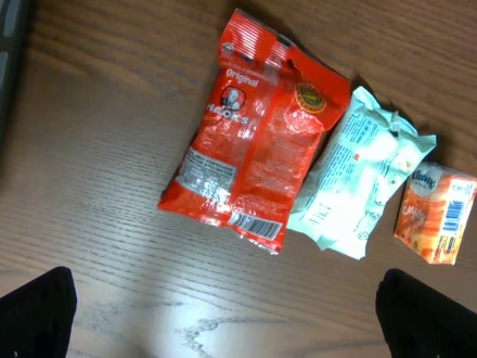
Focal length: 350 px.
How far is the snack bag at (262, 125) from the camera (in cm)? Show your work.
Physical span: about 15.1 cm
Opposite edges: (224, 226), (294, 45)
Apparent span = sqrt((294 - 224)^2 + (226 - 45)^2) = 194 px
Distance from the camera = focal length * physical span / apparent span = 350 * 15.1 / 194 = 27.2 cm
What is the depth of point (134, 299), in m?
0.32
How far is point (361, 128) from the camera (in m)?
0.28
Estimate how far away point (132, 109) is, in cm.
28.5
